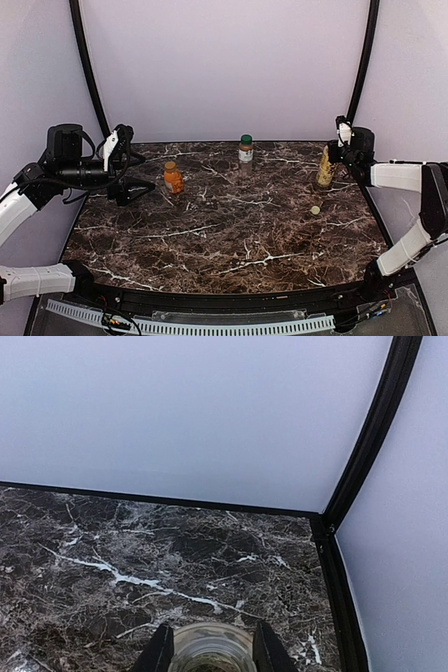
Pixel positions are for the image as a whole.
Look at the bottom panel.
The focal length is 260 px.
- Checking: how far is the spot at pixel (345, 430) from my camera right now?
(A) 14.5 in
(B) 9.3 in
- (A) 14.5 in
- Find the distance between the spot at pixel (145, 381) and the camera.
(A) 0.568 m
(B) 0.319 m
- (B) 0.319 m
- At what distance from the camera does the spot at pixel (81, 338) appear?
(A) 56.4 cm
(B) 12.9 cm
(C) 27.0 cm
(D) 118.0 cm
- (C) 27.0 cm
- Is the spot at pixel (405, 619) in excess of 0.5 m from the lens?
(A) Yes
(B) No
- (B) No
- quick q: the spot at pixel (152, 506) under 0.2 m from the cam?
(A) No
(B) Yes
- (A) No
